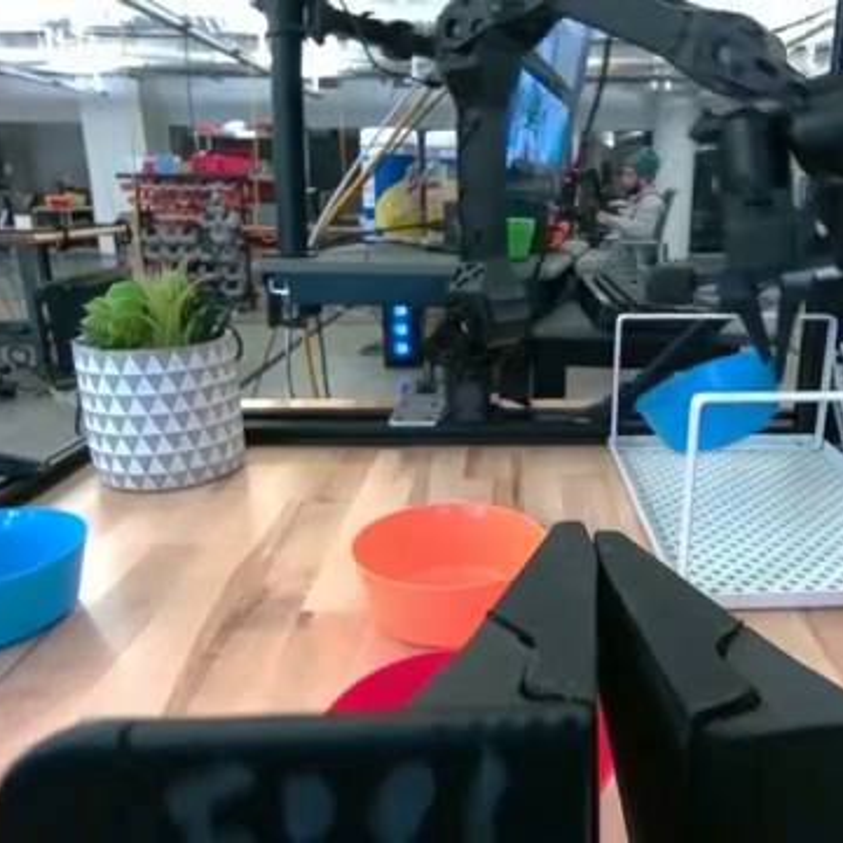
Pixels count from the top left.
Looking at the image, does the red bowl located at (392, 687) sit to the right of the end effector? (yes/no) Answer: no
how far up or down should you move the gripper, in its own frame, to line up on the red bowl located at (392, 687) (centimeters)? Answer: It's 16.6 centimeters down.
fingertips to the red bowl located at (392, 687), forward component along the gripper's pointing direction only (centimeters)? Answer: Around 17.9 centimeters to go.
